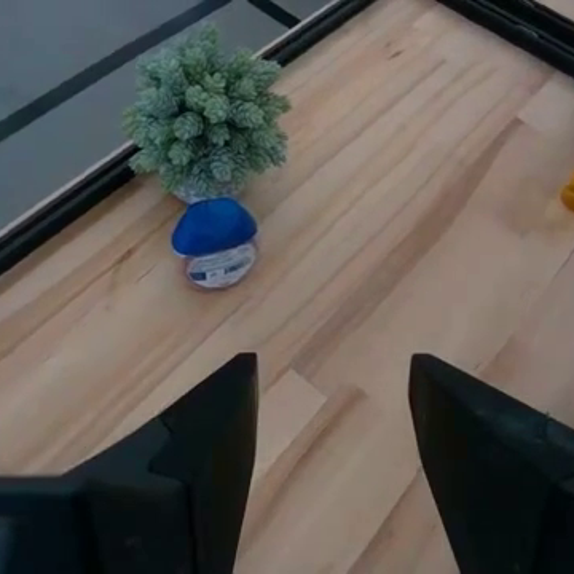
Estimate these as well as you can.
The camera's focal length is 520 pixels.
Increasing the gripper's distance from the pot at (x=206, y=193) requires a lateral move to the right.
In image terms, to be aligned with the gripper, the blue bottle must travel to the right.
